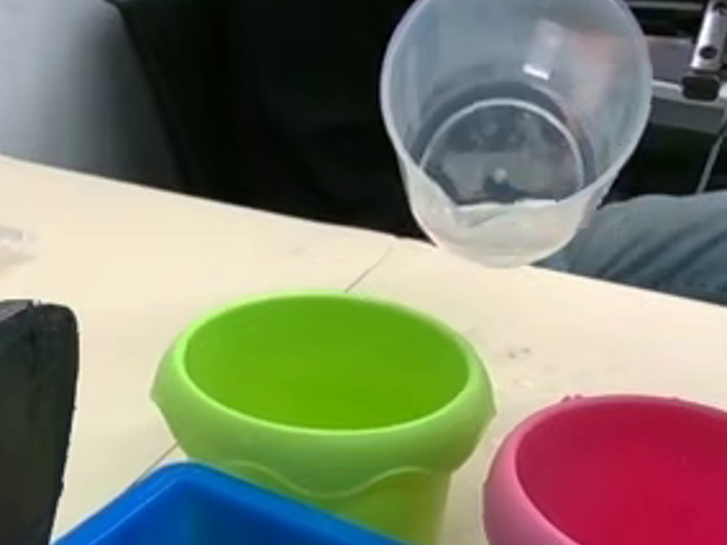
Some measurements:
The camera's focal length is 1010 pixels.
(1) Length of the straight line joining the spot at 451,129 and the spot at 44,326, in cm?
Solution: Roughly 34.0 centimetres.
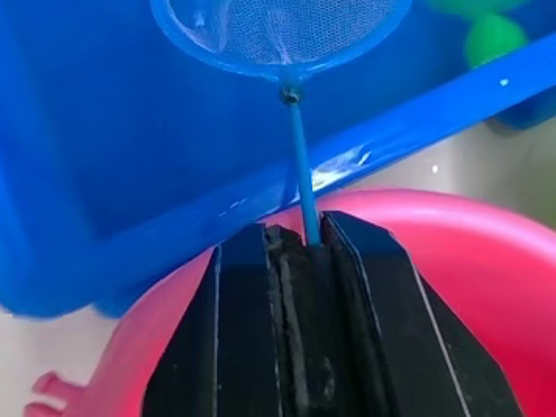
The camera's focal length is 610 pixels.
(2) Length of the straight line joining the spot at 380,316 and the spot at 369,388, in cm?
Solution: Roughly 0.8 centimetres.
